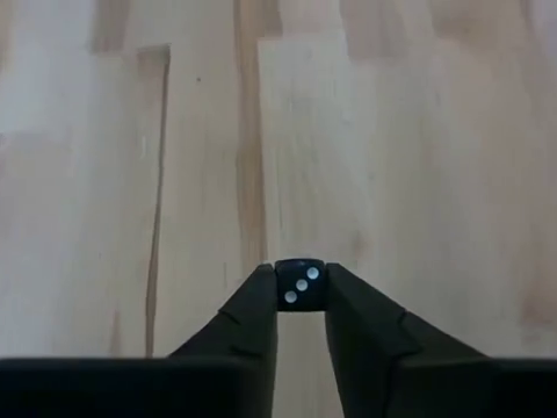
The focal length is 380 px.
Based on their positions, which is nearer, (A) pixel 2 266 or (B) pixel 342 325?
(B) pixel 342 325

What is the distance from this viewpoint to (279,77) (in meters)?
0.178

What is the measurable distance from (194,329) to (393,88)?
0.135 metres

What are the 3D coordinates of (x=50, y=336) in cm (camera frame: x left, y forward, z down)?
(8.5, 13.6, 4.7)

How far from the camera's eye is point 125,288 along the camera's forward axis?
142 mm

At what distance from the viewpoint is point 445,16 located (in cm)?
18.9

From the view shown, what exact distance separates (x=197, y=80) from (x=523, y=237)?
15.4 cm

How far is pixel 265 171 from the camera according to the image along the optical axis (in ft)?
0.523

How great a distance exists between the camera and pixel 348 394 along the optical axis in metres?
0.080

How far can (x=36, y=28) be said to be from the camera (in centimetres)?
19.6

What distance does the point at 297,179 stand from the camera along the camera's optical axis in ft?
0.517

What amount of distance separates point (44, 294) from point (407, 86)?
177 millimetres

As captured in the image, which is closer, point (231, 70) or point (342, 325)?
point (342, 325)

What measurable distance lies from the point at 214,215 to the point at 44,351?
0.080 m

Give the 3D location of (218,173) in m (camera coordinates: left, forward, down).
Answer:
(0.025, 0.160, -0.015)

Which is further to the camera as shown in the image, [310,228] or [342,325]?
[310,228]

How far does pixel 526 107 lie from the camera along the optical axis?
167mm
